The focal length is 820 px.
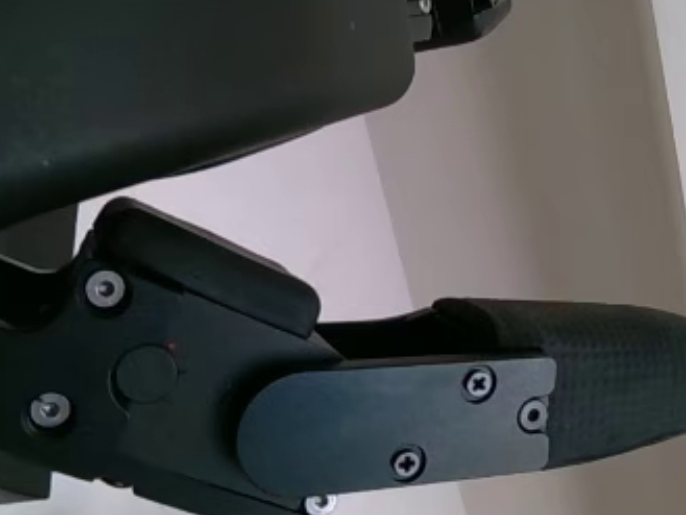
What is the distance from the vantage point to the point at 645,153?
0.464 metres

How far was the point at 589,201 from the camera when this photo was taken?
48.2 cm

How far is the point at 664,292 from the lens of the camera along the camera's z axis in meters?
0.488

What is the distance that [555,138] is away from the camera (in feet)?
1.562

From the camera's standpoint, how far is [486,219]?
1.650ft

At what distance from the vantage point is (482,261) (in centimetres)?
51.3

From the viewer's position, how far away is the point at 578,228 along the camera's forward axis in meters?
0.490

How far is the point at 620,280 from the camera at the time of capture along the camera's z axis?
49.2 centimetres
